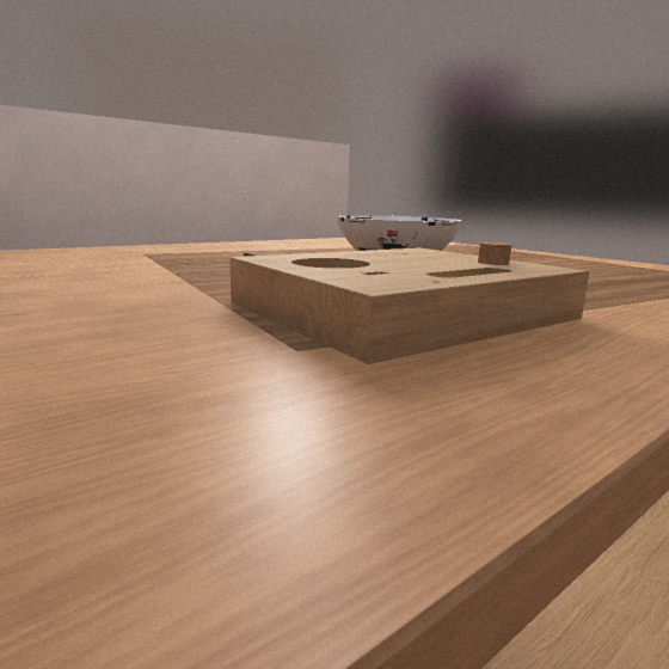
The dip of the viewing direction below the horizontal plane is 16 degrees.
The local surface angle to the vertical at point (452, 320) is 0 degrees.
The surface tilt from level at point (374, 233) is 64 degrees.
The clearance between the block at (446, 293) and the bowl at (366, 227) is 2.0 inches.
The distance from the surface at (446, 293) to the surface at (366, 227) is 10.7 inches.
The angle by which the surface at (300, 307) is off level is 90 degrees.
